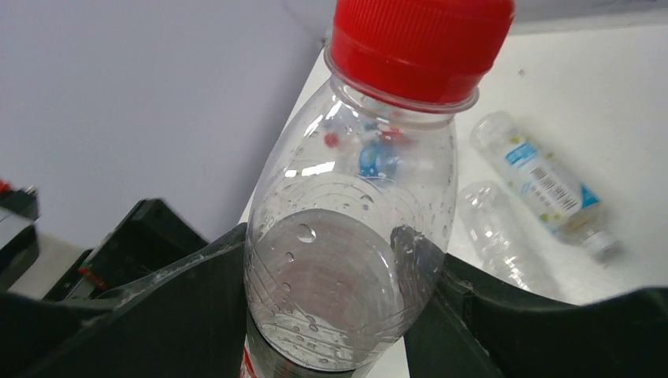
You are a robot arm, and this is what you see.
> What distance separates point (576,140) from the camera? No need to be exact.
0.44 meters
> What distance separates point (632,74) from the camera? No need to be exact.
0.42 meters
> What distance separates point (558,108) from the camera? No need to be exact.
0.47 meters
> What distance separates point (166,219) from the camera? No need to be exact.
0.24 meters
